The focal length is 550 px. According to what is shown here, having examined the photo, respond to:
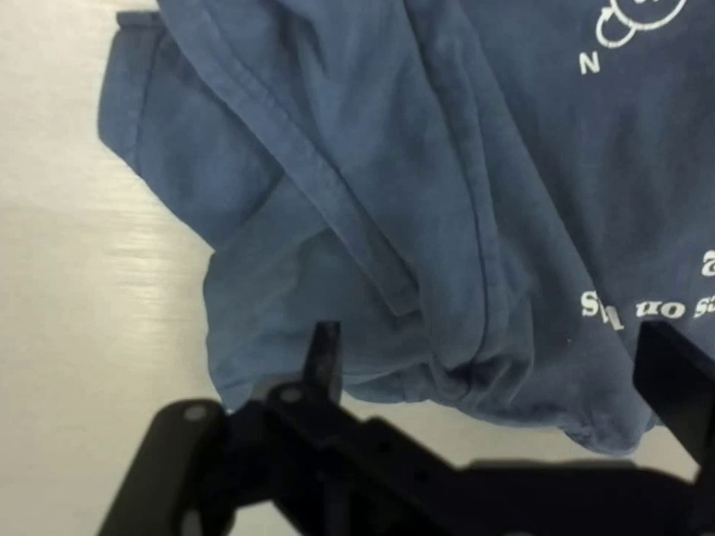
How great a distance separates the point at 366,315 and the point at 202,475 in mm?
145

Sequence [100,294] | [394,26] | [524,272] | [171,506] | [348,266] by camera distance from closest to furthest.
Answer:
1. [171,506]
2. [394,26]
3. [524,272]
4. [348,266]
5. [100,294]

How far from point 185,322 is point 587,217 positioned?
0.185m

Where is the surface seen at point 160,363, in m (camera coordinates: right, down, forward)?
(-0.096, 0.047, 0.272)

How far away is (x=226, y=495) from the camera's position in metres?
0.114

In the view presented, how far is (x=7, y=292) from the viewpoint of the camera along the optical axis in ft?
0.822

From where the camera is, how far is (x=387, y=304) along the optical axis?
227 mm

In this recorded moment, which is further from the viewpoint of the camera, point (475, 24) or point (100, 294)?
point (100, 294)

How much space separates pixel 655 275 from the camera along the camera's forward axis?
0.212 metres

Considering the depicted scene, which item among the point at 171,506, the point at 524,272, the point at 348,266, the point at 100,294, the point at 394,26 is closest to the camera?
the point at 171,506

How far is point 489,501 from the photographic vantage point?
7.6 cm

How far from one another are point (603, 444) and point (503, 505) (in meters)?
0.198

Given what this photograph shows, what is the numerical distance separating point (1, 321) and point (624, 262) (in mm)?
273

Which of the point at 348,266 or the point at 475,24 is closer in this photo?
the point at 475,24

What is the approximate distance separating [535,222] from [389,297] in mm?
64

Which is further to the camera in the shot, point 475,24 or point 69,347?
point 69,347

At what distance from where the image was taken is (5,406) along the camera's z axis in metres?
0.278

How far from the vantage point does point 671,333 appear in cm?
14.0

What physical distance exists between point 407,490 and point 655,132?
6.89 inches

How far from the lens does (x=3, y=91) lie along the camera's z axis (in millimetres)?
213

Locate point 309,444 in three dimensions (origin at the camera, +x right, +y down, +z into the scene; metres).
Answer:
(-0.009, 0.032, 0.099)

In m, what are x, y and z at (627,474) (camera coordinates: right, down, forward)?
(0.047, 0.036, 0.092)

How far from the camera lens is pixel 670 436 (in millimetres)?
314
